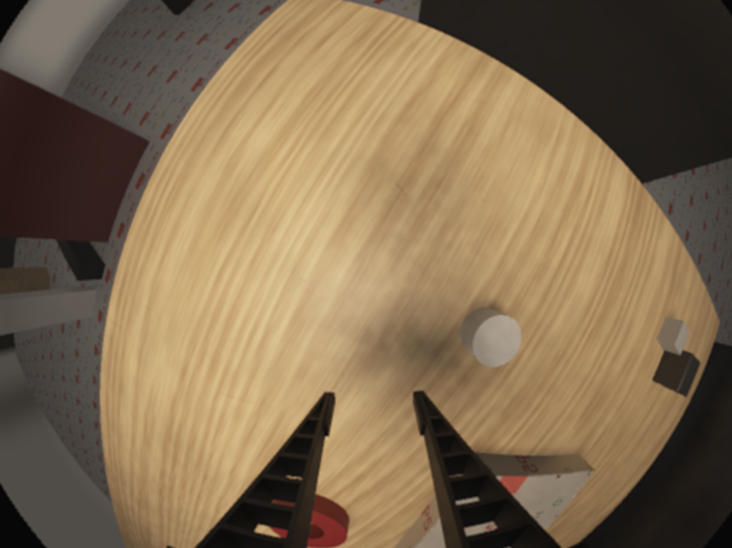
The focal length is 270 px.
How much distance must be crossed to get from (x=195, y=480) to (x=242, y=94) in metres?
0.345

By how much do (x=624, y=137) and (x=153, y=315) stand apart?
808mm

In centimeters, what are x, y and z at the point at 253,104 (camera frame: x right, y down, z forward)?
(-8.0, -11.8, 15.2)

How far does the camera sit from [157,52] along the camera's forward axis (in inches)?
43.02

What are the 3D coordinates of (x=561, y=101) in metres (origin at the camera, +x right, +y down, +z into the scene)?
(0.424, -0.371, 0.391)

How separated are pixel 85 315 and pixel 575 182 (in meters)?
2.364

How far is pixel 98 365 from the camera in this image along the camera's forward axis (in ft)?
4.078

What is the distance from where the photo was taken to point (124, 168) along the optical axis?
1.047 metres

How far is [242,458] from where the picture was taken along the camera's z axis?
167 millimetres

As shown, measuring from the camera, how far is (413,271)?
0.151 m

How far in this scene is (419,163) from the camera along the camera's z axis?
14.8 cm

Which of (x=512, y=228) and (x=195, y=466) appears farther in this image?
(x=195, y=466)

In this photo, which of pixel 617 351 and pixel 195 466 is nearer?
pixel 617 351

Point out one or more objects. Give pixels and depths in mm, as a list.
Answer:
- cap (490, 337): 126 mm
- block (669, 333): 126 mm
- box (524, 481): 126 mm

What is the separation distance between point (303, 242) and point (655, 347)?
0.318 m

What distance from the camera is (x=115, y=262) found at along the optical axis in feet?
3.849

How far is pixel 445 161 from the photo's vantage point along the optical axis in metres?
0.147
